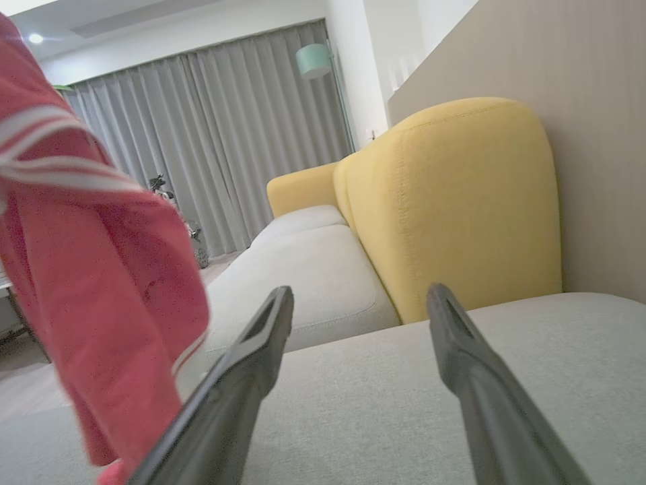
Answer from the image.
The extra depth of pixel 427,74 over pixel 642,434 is 0.917m.
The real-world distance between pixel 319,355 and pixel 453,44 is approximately 0.878m.
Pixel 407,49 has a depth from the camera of 1.748m.
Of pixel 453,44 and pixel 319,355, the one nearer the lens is pixel 319,355.
